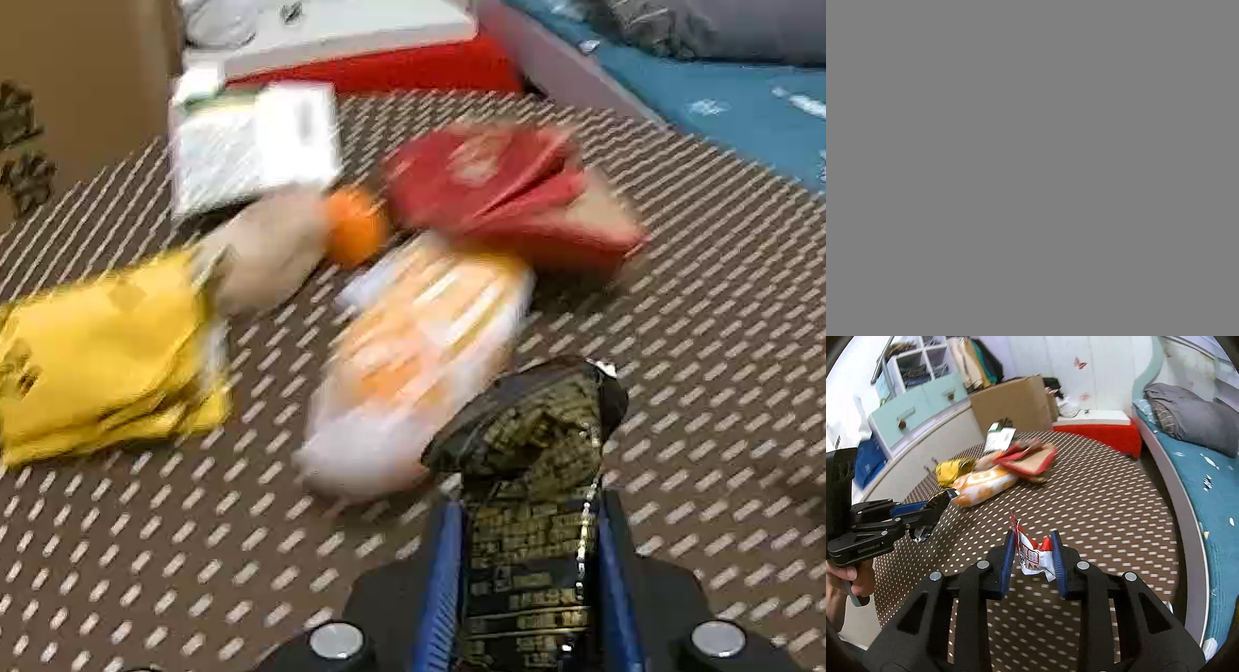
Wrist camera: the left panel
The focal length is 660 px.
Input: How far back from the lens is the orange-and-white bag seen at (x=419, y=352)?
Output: The orange-and-white bag seen at (x=419, y=352) sits about 0.170 m away.
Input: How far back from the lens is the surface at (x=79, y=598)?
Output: The surface at (x=79, y=598) sits about 0.173 m away.
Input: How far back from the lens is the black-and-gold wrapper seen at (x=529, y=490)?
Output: The black-and-gold wrapper seen at (x=529, y=490) sits about 0.118 m away.
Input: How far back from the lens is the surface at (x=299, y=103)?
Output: The surface at (x=299, y=103) sits about 0.292 m away.
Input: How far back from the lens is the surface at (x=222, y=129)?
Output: The surface at (x=222, y=129) sits about 0.281 m away.
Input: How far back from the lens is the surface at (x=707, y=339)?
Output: The surface at (x=707, y=339) sits about 0.240 m away.
